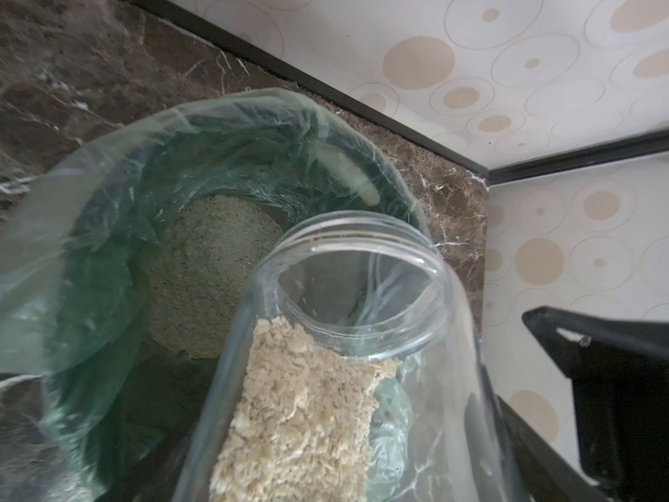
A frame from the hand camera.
point x=496, y=274 depth from viewpoint: 28 inches
more distant of point x=462, y=65 / point x=658, y=180: point x=658, y=180
point x=488, y=90 camera range: 18 inches
point x=321, y=94 farther than point x=328, y=139 by: 11 inches
point x=248, y=252 depth estimate: 13 inches
